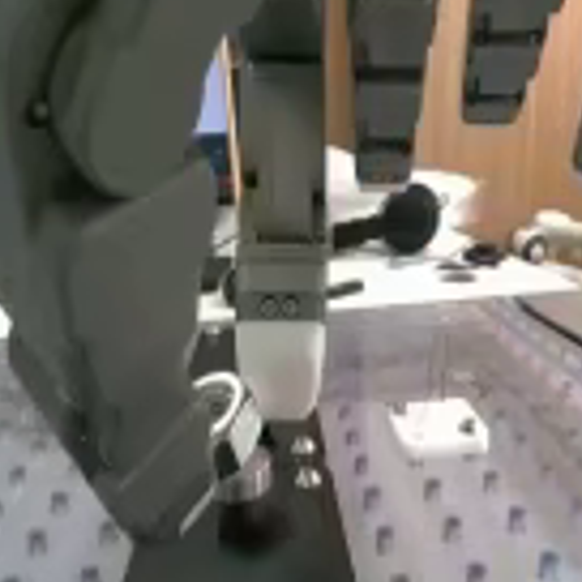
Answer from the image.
Taking 34 centimetres as the threshold, is the smaller nut @ column 310, row 472 beyond it from the camera?
Answer:
No
depth check: point column 412, row 220 vs point column 353, row 460, which is farther
Answer:
Point column 412, row 220
If you measured from the camera, would point column 481, row 468 or point column 498, row 395 be closer?
Answer:
Point column 481, row 468
Which is nearer to the camera, would you say: point column 27, row 485 or point column 511, row 237?
Answer:
Point column 27, row 485
